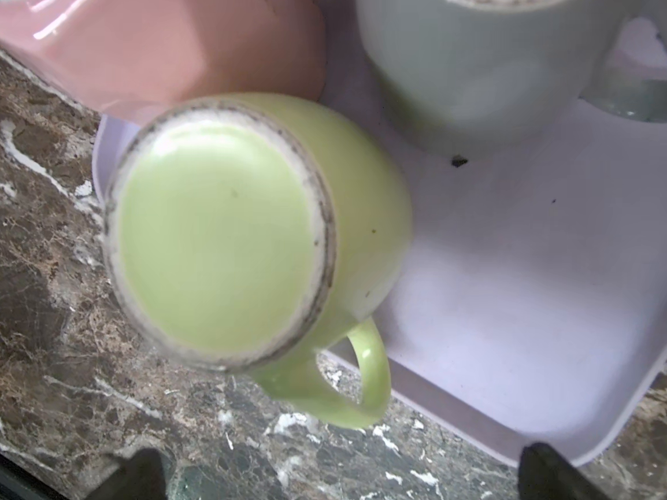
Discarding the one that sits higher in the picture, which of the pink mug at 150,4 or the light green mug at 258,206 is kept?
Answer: the light green mug
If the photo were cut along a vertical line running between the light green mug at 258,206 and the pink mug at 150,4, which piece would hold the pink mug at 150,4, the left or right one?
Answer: left
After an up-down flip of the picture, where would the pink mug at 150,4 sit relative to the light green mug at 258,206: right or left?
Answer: left
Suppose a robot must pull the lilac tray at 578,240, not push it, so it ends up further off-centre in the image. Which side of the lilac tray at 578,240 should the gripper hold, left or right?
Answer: right
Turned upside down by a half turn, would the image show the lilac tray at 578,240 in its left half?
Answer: yes
